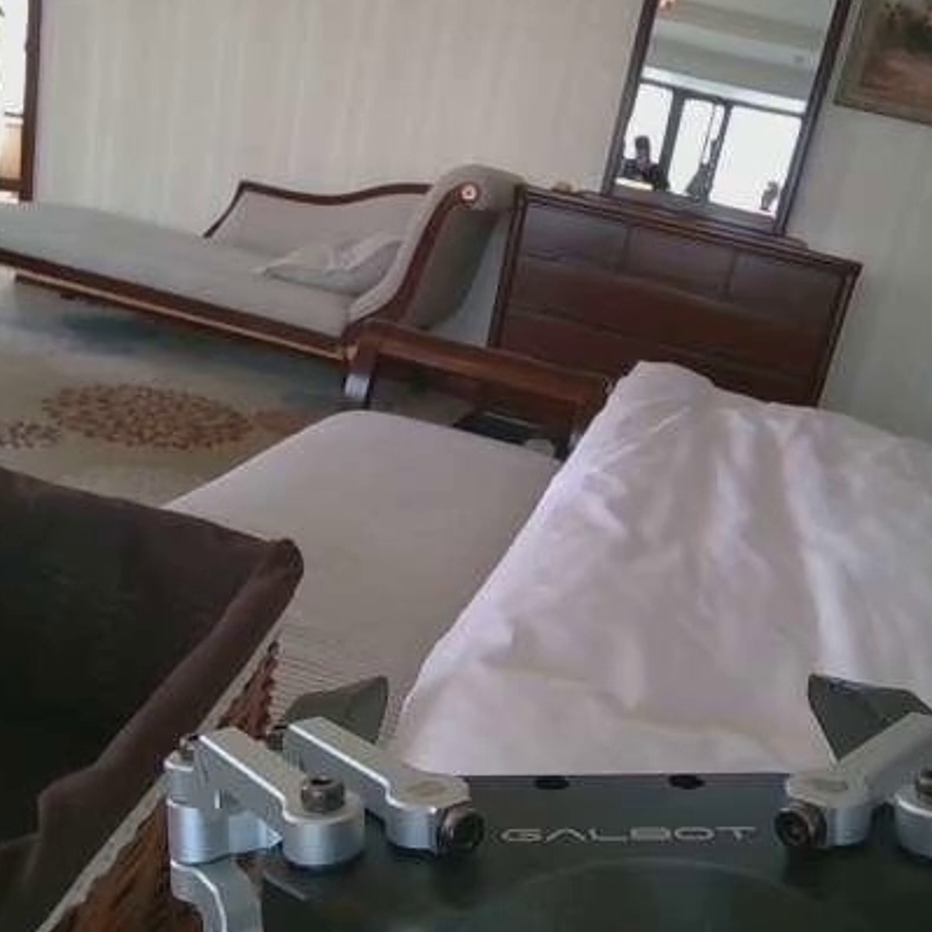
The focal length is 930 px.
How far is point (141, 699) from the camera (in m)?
0.604
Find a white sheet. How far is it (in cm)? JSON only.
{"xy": [725, 547], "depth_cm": 85.8}
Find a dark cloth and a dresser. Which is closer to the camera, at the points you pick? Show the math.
Dark cloth: at (15, 636), depth ≈ 60.6 cm
Dresser: at (610, 283), depth ≈ 308.2 cm
Depths: 60.6 < 308.2
Answer: dark cloth
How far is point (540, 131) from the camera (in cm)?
342.6
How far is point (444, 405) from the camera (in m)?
3.497
